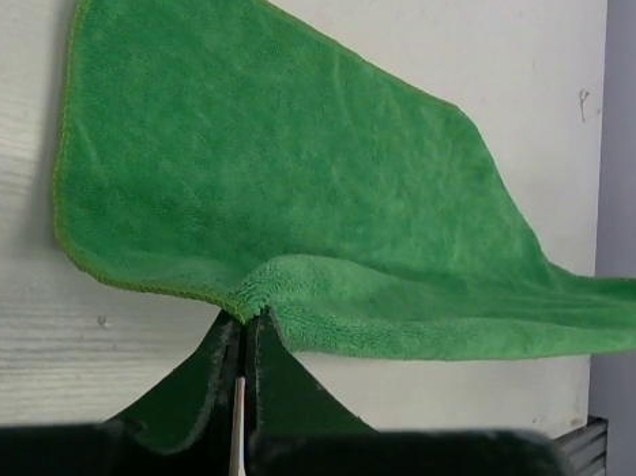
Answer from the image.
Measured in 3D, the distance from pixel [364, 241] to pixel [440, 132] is 13.4 centimetres.
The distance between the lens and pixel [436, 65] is 44.0 centimetres.
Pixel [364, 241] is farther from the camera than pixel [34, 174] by 13.5 centimetres.
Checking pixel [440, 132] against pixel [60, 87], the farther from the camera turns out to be pixel [440, 132].
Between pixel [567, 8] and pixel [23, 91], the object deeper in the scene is pixel [567, 8].
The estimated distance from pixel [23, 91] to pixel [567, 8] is 67.4 centimetres.
